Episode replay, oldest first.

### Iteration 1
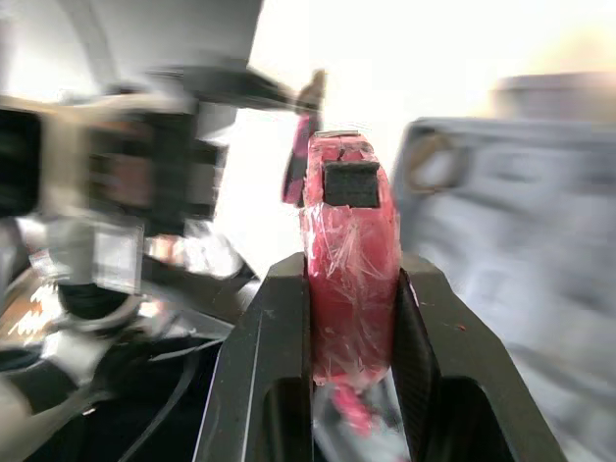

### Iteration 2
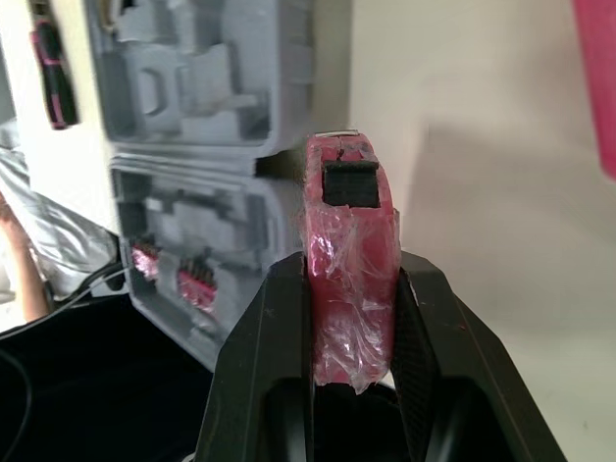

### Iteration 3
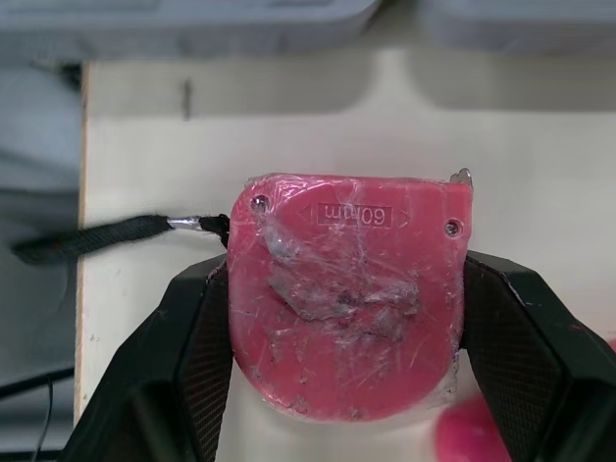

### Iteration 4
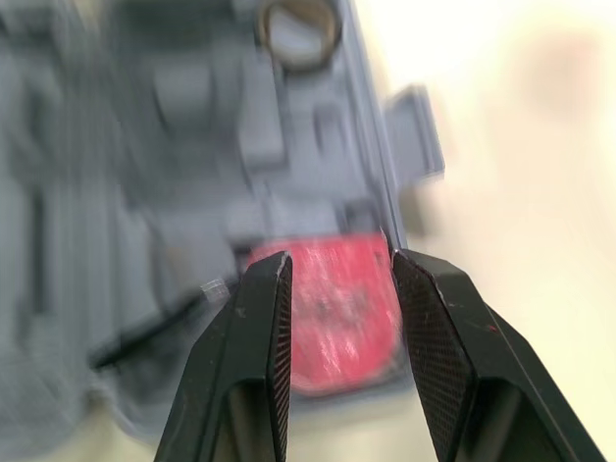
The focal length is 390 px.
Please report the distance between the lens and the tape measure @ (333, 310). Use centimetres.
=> 14.9 cm.
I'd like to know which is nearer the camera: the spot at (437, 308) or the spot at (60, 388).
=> The spot at (437, 308).
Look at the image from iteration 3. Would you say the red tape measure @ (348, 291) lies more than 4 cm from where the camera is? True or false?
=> True.
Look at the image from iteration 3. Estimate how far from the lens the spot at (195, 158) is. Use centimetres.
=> 10.7 cm.
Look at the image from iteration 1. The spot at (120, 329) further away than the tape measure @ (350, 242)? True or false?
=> True.
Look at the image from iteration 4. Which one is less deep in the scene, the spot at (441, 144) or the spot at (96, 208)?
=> The spot at (96, 208).
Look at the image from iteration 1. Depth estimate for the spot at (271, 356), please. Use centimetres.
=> 6.1 cm.
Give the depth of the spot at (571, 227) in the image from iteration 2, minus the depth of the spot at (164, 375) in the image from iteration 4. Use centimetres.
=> -5.1 cm.
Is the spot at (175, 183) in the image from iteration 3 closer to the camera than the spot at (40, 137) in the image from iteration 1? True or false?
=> True.
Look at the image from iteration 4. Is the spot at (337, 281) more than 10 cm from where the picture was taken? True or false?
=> True.
